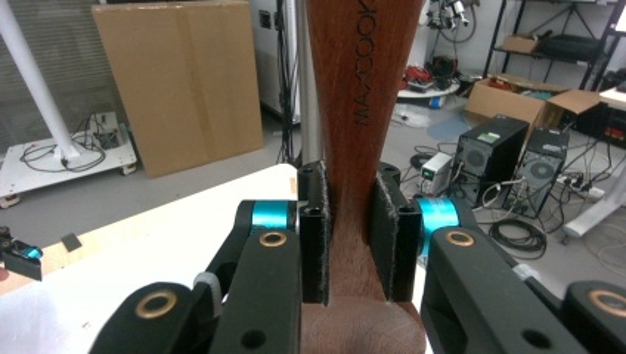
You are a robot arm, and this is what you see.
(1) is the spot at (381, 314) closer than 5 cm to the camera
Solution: no
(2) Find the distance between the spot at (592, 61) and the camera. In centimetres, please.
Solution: around 220 cm
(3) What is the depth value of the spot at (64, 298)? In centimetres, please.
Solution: around 44 cm
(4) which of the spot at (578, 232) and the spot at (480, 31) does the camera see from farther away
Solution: the spot at (480, 31)
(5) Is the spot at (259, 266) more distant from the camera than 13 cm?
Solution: no
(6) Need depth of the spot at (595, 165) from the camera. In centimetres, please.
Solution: around 193 cm
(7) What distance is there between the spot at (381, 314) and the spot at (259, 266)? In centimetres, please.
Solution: around 7 cm
